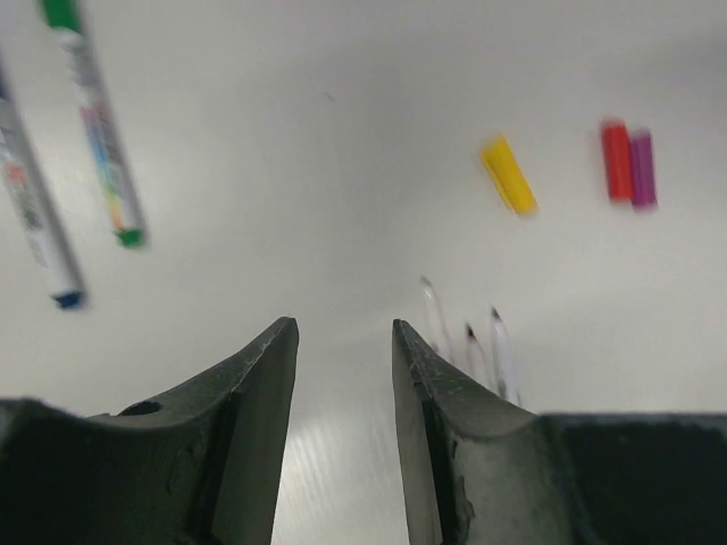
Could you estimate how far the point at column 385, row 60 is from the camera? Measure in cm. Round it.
23

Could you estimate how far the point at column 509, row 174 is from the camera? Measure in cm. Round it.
23

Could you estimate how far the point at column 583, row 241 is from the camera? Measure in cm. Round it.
24

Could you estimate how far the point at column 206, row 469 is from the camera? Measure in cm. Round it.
7

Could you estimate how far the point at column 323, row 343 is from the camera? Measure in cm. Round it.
22

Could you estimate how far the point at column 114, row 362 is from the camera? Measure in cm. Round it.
21

